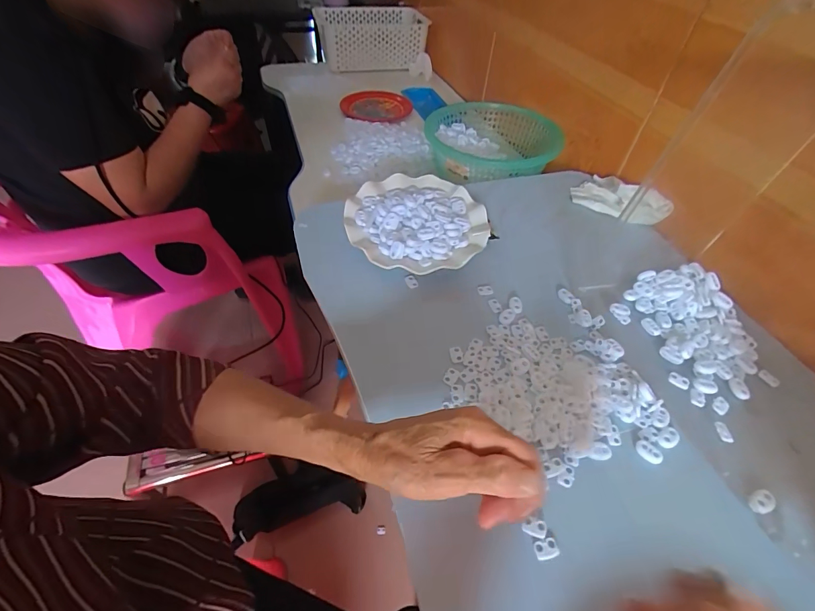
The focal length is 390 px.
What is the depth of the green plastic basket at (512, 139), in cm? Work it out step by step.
Edge pixels: (430, 146), (562, 132)
Real span ≈ 24.2 cm
Apparent span = √((562 − 430)² + (146 − 132)²) = 133 px
Distance from the camera = focal length × real span ÷ apparent span = 390 × 24.2 ÷ 133 = 71.0 cm
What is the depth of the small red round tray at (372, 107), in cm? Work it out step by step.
Edge pixels: (339, 105), (413, 108)
Real span ≈ 17.8 cm
Apparent span = √((413 − 339)² + (108 − 105)²) = 74 px
Distance from the camera = focal length × real span ÷ apparent span = 390 × 17.8 ÷ 74 = 93.8 cm
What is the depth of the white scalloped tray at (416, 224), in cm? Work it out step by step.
Edge pixels: (344, 224), (490, 224)
Real span ≈ 18.8 cm
Apparent span = 490 − 344 = 146 px
Distance from the camera = focal length × real span ÷ apparent span = 390 × 18.8 ÷ 146 = 50.2 cm
